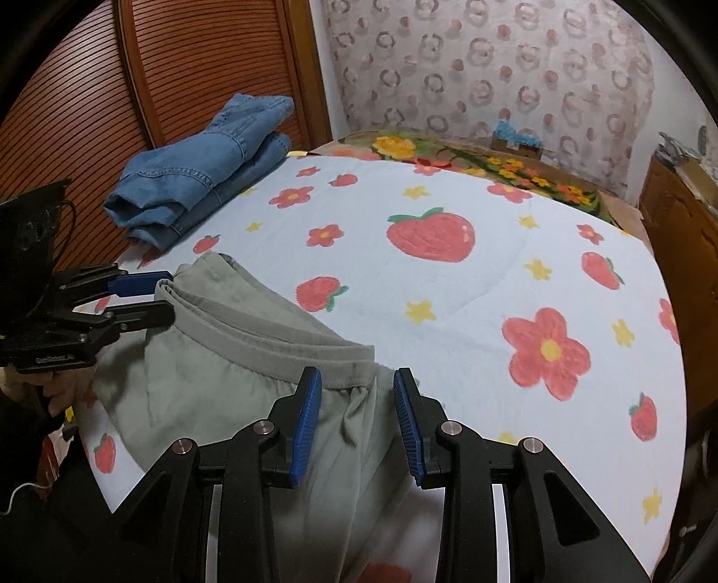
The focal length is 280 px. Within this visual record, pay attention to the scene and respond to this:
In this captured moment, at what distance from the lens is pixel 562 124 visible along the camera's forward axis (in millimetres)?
1060

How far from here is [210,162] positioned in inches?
11.00

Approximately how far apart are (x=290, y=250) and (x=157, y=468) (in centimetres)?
23.2

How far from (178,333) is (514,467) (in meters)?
0.194

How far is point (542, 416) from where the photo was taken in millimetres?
137

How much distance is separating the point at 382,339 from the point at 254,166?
329mm

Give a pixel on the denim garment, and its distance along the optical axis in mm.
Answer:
[201,170], 269 mm

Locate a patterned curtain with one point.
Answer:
[494,67]

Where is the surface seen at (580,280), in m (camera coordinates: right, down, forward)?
(0.206, -0.026, 0.197)

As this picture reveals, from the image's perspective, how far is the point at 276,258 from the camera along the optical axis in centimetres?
25.9

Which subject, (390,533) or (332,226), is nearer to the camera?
(390,533)

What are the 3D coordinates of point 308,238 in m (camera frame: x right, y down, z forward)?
(-0.045, -0.070, 0.273)

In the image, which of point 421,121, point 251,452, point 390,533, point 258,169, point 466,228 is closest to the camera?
point 251,452

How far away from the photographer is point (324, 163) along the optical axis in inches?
15.43

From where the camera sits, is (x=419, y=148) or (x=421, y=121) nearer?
(x=419, y=148)

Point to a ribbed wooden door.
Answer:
[179,71]

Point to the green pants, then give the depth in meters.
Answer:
(233, 382), 0.148 meters

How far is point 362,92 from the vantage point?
1.537m

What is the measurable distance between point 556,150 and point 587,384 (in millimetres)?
1825

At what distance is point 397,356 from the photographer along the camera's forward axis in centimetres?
18.1

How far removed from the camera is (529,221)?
0.837ft
